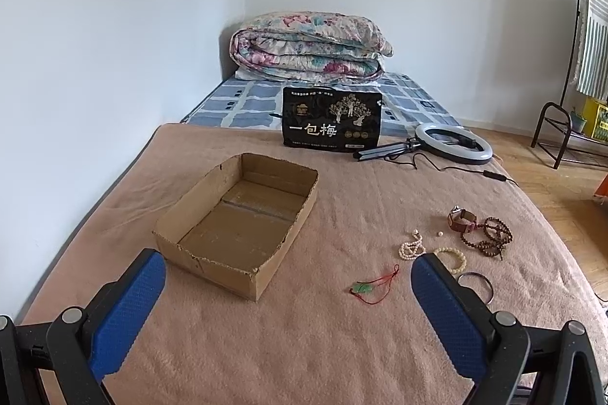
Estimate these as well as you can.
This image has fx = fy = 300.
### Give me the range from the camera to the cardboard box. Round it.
Around 49 centimetres.

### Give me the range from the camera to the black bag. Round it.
Around 70 centimetres.

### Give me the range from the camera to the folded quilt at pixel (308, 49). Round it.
Around 129 centimetres.

